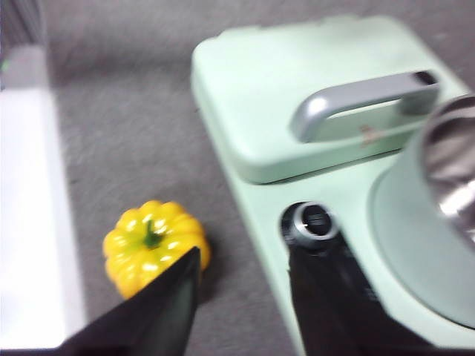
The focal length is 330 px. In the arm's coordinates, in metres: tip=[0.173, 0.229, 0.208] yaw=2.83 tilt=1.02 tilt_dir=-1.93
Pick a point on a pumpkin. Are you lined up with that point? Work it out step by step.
Pumpkin: at (154, 245)
Where the gripper would land if lowered straight down: (224, 350)
Offset right in the picture: about -0.057 m
Offset up in the picture: about 0.060 m
Picture right, in the arm's axes = (cos(yaw), sin(yaw)) = (cos(2.83), sin(2.83)) = (-0.952, 0.307)
Picture up, in the arm's axes = (-sin(yaw), cos(yaw)) = (-0.307, -0.952)
Move = offset right * picture right + offset up * picture up = -0.057 * (-0.952, 0.307) + 0.060 * (-0.307, -0.952) = (0.036, -0.075) m
New position = tip + move = (0.173, 0.229) + (0.036, -0.075) = (0.209, 0.154) m
Distance to move = sqrt(0.036^2 + (-0.075)^2) = 0.083 m
Lined up (within 0.02 m)? 0.083 >= 0.02, so no
